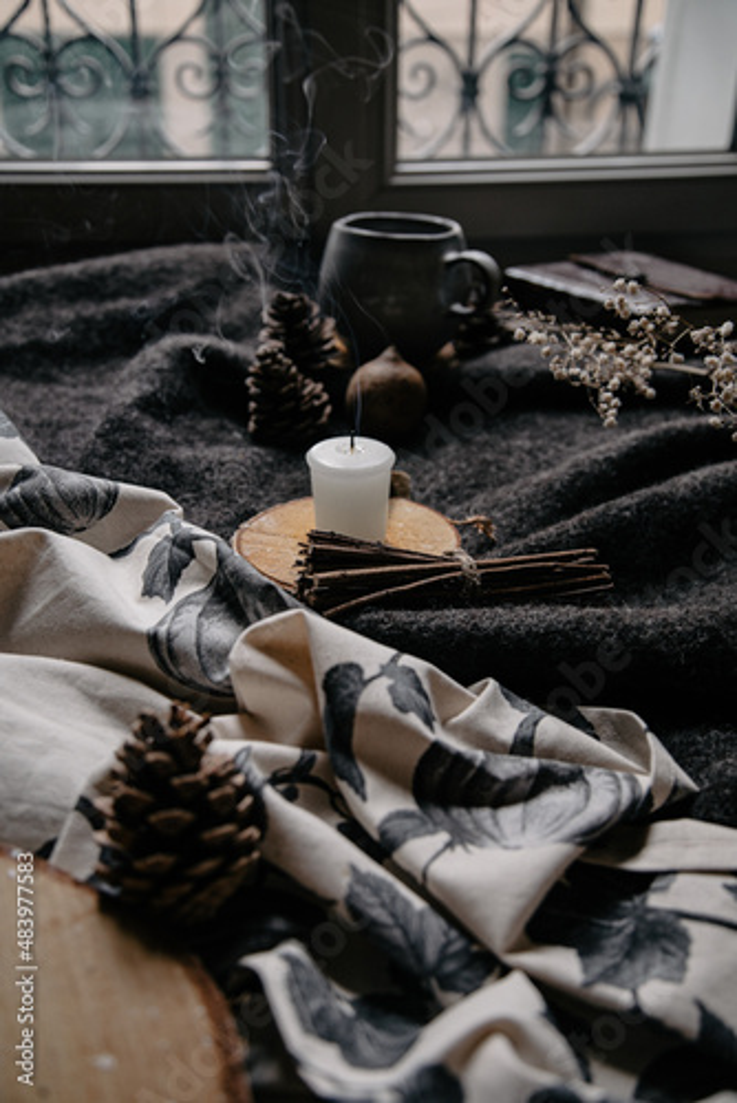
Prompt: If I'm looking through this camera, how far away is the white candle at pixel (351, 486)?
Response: 69.4 cm

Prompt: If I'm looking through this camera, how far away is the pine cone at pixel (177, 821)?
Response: 51.6 cm

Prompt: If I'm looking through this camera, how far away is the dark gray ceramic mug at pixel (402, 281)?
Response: 88.8 cm

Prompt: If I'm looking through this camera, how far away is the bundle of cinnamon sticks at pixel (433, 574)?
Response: 67.2 cm

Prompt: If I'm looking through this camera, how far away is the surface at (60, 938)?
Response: 51.1 cm

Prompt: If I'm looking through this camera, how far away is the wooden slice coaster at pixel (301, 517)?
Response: 73.7 cm

